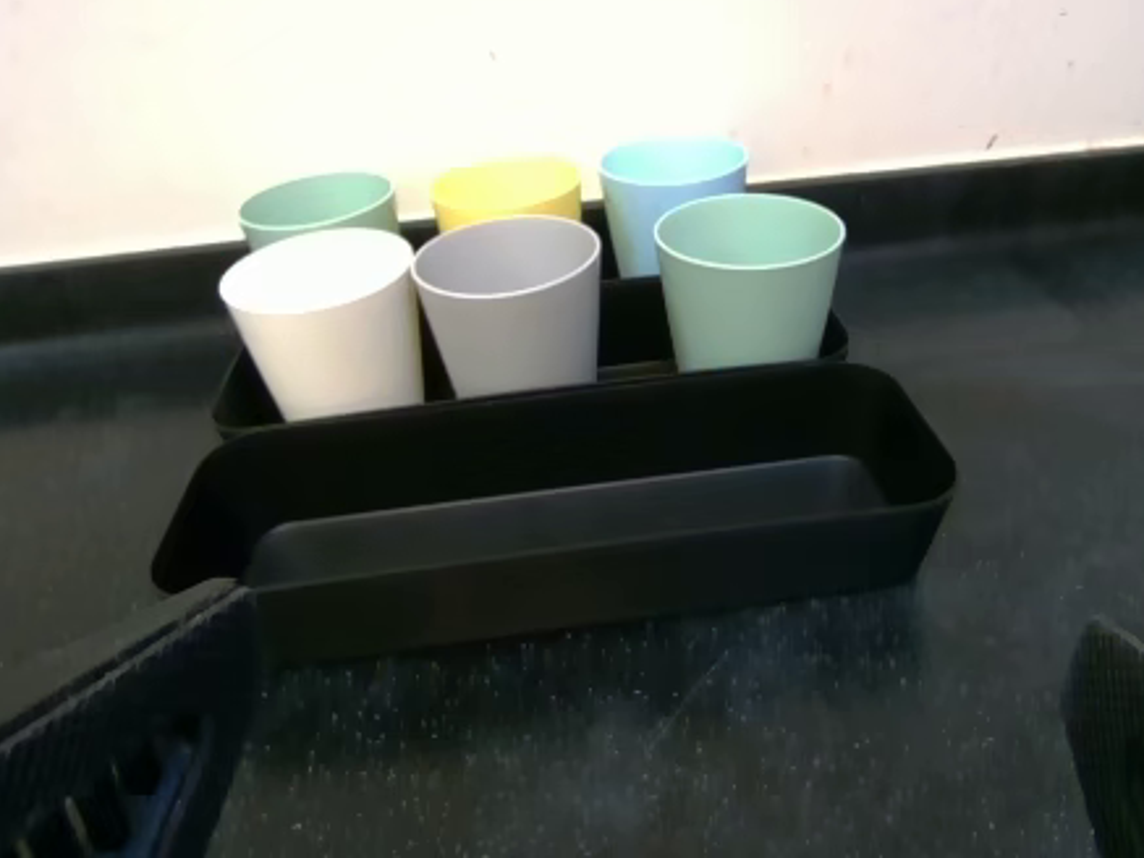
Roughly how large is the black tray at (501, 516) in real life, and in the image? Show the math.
Physical span ≈ 26.3 cm
Opposite edges: (156, 561), (947, 458)
Span in pixels = sqrt((947 - 156)^2 + (561 - 458)^2) = 798 px
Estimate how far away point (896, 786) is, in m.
0.231
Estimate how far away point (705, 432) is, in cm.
34.1
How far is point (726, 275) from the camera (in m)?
0.313
